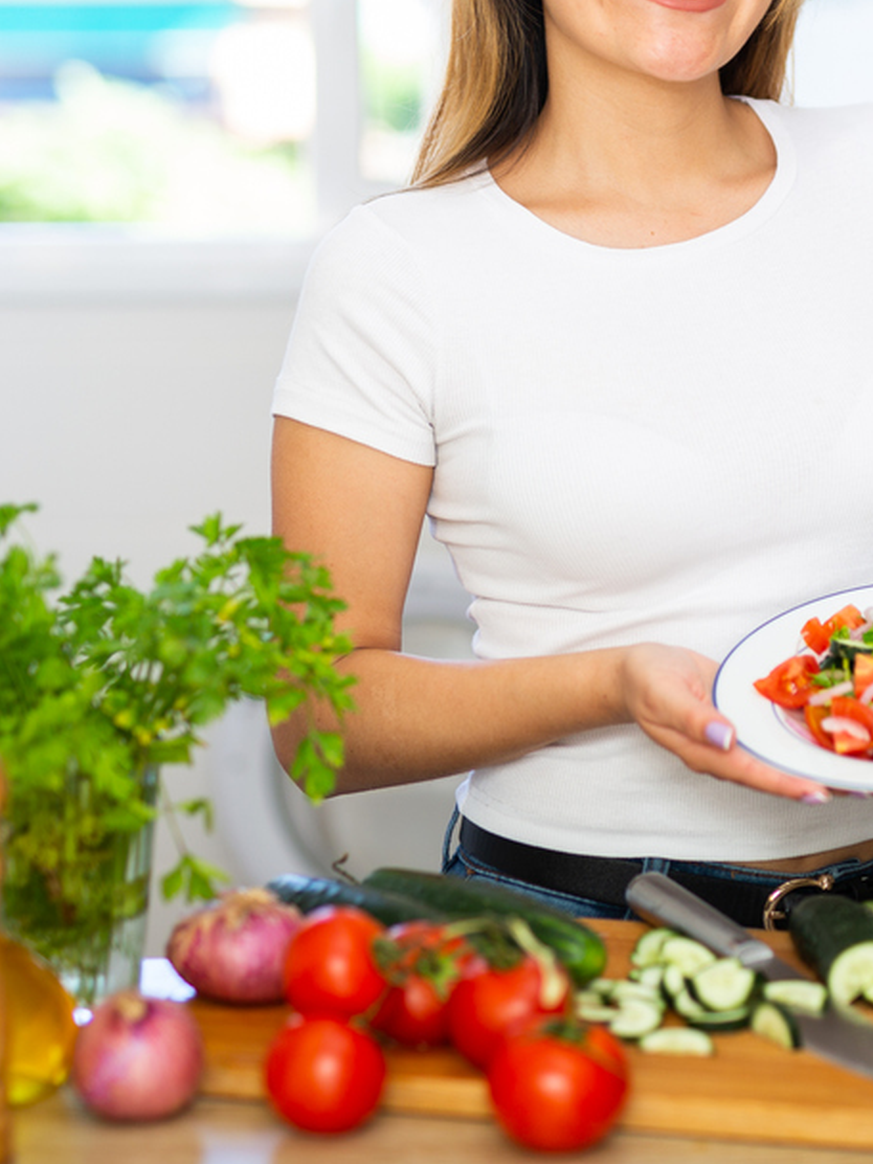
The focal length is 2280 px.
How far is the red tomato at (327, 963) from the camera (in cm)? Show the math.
Edge pixels: (344, 907), (344, 1020)
Actual size ≈ 5.5 cm
Size in pixels = 1020 - 907 = 113 px
Depth = focal length * actual size / size in pixels = 2280 * 5.5 / 113 = 111.0 cm
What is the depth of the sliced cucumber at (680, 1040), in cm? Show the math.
Edge pixels: (638, 1037), (712, 1042)
Actual size ≈ 3.6 cm
Size in pixels = sqrt((712 - 638)^2 + (1042 - 1037)^2) = 74 px
Depth = focal length * actual size / size in pixels = 2280 * 3.6 / 74 = 110.9 cm
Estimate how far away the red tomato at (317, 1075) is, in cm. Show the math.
Edge pixels: (263, 1075), (386, 1075)
Actual size ≈ 5.6 cm
Size in pixels = 386 - 263 = 123 px
Depth = focal length * actual size / size in pixels = 2280 * 5.6 / 123 = 103.8 cm
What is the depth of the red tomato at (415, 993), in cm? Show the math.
Edge pixels: (421, 922), (421, 1047)
Actual size ≈ 6.1 cm
Size in pixels = 1047 - 922 = 125 px
Depth = focal length * actual size / size in pixels = 2280 * 6.1 / 125 = 111.3 cm
